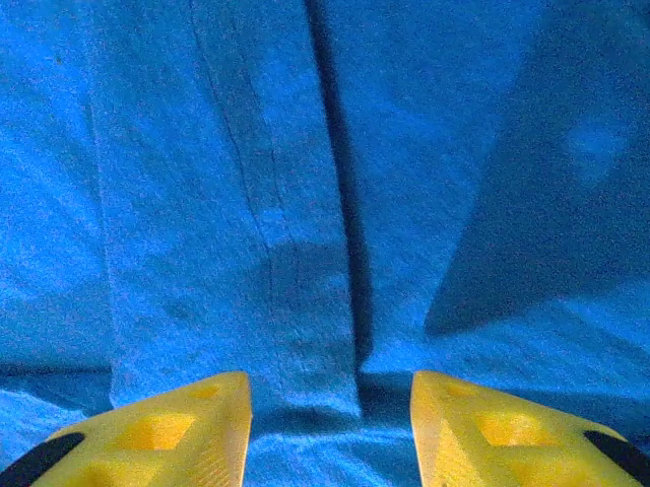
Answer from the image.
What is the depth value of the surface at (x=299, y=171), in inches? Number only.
3.3
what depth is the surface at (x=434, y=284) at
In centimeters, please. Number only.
9.1
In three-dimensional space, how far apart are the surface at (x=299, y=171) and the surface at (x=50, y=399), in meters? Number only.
0.179
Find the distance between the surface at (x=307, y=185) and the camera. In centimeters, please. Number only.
8.5
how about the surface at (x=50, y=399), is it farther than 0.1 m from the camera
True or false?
True.
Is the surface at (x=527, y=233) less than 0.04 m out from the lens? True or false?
False.
